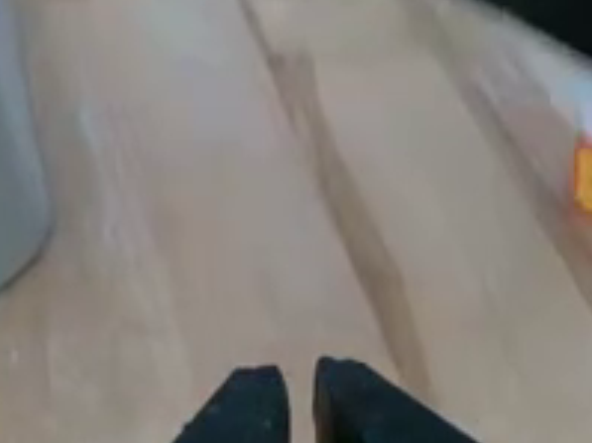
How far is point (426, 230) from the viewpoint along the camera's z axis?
0.26m

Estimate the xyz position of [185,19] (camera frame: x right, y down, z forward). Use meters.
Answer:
(-0.039, -0.070, 0.333)

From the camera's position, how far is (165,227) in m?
0.27

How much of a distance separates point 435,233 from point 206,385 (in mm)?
72

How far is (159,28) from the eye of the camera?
1.087ft

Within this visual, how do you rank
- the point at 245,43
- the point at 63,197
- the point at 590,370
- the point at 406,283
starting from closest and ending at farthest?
the point at 590,370 → the point at 406,283 → the point at 63,197 → the point at 245,43

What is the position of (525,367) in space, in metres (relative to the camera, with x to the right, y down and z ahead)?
(0.052, 0.034, 0.228)

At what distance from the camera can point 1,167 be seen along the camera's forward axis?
0.772 feet

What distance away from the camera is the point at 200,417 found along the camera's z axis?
0.09m

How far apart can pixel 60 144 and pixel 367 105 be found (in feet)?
0.32

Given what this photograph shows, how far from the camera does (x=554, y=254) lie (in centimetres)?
24.8

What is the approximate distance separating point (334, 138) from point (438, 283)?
0.06m

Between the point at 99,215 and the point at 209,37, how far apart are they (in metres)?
0.08

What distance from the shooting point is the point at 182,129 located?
0.973 ft

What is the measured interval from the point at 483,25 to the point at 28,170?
0.486 feet

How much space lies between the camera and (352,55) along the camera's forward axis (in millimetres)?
307

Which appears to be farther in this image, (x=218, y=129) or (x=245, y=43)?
(x=245, y=43)

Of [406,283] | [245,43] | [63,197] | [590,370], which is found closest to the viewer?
[590,370]

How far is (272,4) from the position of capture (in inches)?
13.03

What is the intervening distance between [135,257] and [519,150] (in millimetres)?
110

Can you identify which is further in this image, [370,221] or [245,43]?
[245,43]

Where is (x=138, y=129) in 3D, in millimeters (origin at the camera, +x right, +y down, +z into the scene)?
(-50, -29, 299)

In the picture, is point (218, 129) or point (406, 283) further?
point (218, 129)
